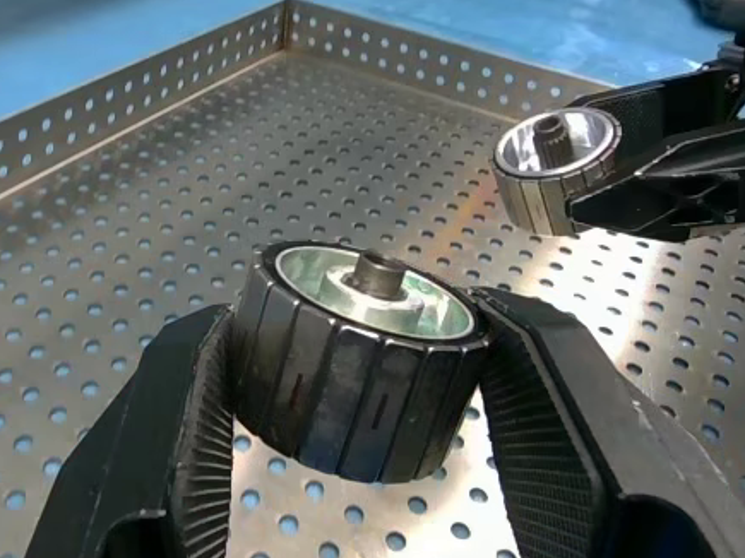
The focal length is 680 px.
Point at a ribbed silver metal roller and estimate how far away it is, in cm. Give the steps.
Pixel: (554, 154)
Edge pixels: (519, 226), (578, 108)
Apparent span = sqrt((578 - 519)^2 + (226 - 108)^2) = 132 px
Physical span: about 3.7 cm
Depth = focal length * physical span / apparent span = 680 * 3.7 / 132 = 19.1 cm
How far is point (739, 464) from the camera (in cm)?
23.6
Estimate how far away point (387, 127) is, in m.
0.42
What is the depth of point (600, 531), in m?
0.06
